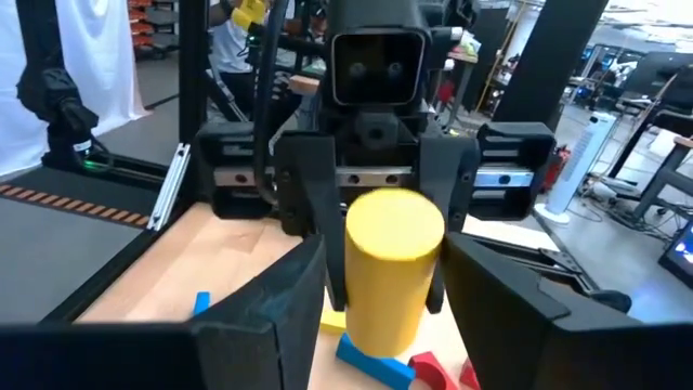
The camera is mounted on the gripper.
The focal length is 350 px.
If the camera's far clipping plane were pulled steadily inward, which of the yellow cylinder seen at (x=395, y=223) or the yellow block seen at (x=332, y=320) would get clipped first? the yellow block
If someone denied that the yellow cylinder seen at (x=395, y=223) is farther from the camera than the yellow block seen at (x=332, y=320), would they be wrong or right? right
